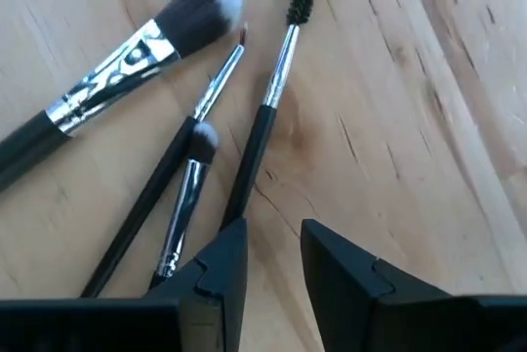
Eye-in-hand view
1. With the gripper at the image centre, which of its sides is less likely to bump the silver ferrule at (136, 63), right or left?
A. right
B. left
A. right
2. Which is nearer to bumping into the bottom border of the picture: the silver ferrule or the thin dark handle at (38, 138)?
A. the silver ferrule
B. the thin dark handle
B. the thin dark handle
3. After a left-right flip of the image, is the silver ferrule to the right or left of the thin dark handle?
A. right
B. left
B. left
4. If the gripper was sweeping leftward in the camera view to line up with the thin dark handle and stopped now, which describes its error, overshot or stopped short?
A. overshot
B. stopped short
B. stopped short
